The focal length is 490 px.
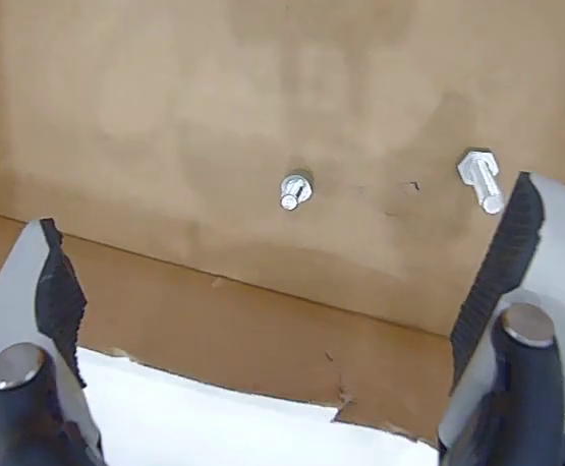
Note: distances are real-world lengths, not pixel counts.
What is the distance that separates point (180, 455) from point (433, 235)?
21.4cm

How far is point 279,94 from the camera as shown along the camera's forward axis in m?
0.19

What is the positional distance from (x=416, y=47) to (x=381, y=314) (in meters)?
0.12

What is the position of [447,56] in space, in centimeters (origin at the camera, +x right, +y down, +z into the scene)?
(5.8, -6.4, 17.1)

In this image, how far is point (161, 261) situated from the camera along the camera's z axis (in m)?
0.24

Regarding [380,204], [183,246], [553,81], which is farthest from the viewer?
[183,246]

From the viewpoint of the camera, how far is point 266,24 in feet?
0.59

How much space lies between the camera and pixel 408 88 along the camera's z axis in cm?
18.0

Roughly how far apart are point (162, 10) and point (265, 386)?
5.84 inches

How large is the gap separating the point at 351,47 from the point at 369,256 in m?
0.09

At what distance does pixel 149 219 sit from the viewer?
0.23 m

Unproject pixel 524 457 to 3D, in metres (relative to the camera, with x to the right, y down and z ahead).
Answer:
(0.033, 0.032, 0.067)

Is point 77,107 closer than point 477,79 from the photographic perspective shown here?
No

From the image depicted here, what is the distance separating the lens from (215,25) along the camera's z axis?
18.5 cm

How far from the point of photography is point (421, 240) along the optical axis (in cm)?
20.7

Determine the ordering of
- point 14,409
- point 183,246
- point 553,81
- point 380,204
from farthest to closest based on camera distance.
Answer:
point 183,246 > point 380,204 > point 553,81 > point 14,409

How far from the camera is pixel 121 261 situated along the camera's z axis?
23.5cm

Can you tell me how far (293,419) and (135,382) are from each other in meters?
0.09

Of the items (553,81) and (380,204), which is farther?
(380,204)

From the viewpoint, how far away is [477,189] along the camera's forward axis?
184 millimetres

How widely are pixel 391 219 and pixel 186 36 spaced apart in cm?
11.1

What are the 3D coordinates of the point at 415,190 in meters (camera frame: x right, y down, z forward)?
(0.052, -0.016, 0.198)
